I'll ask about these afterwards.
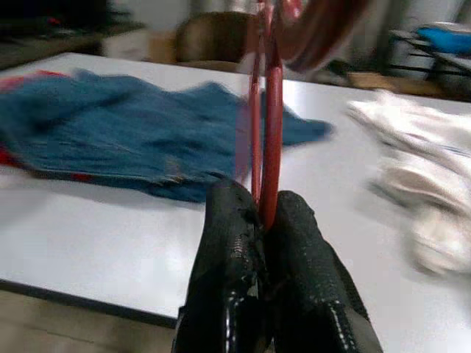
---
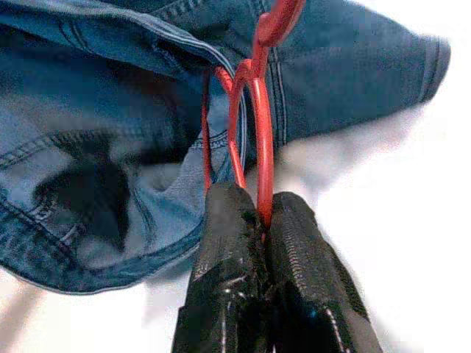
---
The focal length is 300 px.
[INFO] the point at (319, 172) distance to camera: 25.2cm
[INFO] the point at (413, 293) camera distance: 15.9cm
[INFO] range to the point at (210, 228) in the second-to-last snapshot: 6.8cm
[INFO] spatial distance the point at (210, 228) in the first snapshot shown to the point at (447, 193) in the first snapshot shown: 32.2cm
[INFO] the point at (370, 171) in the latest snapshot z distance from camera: 22.8cm
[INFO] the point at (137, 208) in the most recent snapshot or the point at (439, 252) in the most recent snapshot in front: the point at (439, 252) in the most recent snapshot
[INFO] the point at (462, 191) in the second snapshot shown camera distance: 18.3cm
